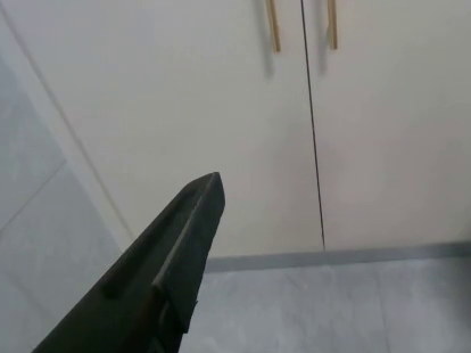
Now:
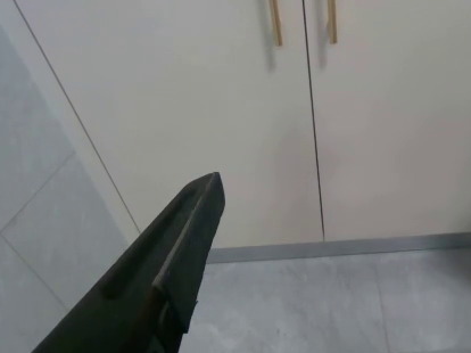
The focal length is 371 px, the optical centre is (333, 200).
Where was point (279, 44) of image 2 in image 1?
[277, 50]
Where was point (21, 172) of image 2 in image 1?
[8, 183]
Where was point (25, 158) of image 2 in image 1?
[13, 168]
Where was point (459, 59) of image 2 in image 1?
[463, 65]
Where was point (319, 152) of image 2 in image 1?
[318, 159]
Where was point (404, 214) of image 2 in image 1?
[406, 222]
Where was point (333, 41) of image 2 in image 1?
[334, 47]
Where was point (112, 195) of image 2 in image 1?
[105, 203]
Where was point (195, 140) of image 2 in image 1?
[190, 148]
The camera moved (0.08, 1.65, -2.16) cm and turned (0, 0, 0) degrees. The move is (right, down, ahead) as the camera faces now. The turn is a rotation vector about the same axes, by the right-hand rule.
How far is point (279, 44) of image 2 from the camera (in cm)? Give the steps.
In image 1: (277, 50)
Lens distortion: small
Corrected for the turn = (277, 50) rotated by (0, 0, 0) degrees = (277, 50)
Disparity in y = 50 - 44 = 6 px, too small to triangulate
Depth ≈ 55.4 cm
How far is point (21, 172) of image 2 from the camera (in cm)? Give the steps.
In image 1: (8, 183)
Lens distortion: too large to triangulate
Depth ≈ 55.3 cm
